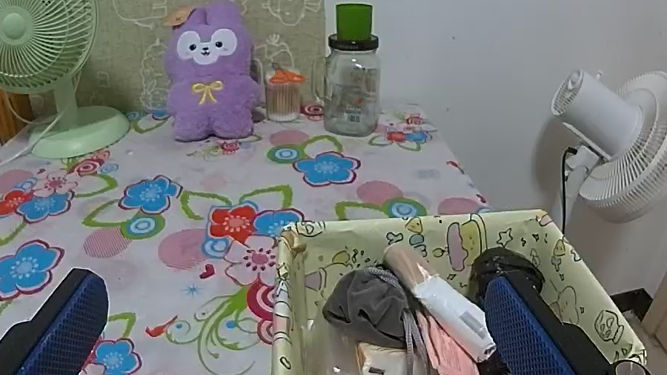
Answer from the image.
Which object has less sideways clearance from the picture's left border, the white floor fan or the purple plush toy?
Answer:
the purple plush toy
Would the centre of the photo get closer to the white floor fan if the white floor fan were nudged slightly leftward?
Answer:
yes
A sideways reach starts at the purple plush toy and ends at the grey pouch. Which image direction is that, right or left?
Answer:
right
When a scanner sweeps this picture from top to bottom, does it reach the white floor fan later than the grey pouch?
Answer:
no
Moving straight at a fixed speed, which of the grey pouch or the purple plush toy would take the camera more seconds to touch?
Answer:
the purple plush toy
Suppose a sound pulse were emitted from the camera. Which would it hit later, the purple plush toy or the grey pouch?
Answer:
the purple plush toy
